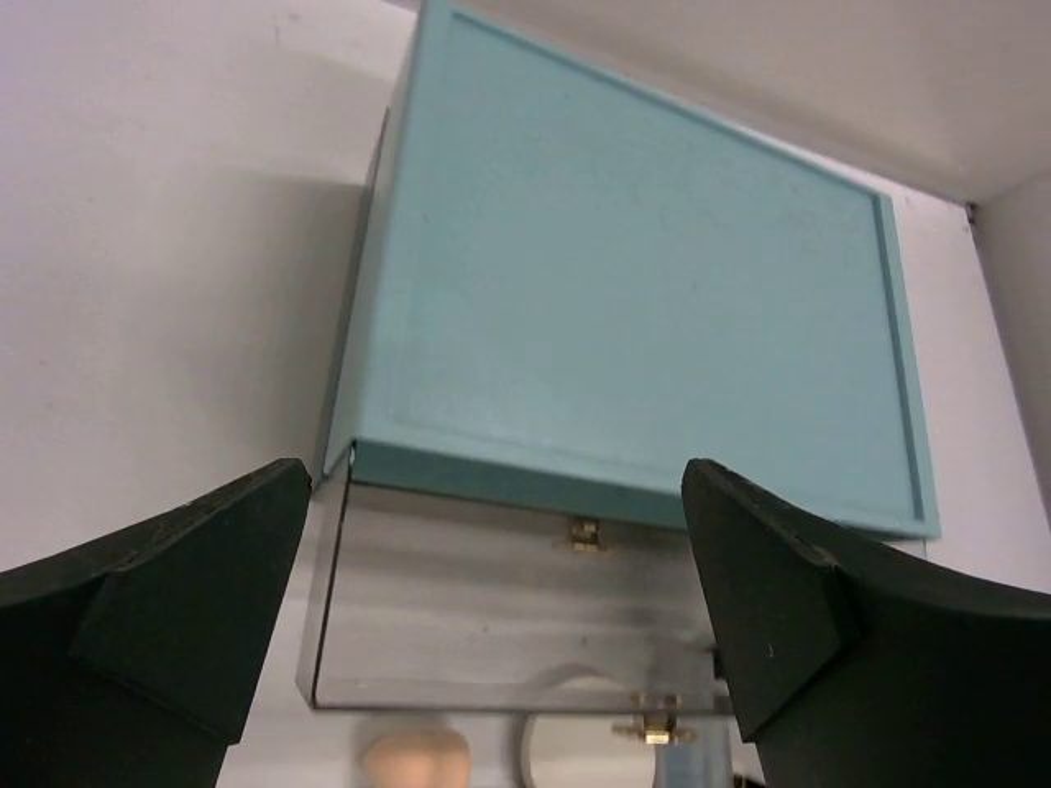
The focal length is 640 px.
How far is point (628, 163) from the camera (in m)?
0.34
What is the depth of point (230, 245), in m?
0.41
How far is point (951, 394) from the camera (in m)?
0.67
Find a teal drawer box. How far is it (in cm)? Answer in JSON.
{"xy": [611, 291], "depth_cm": 31.5}
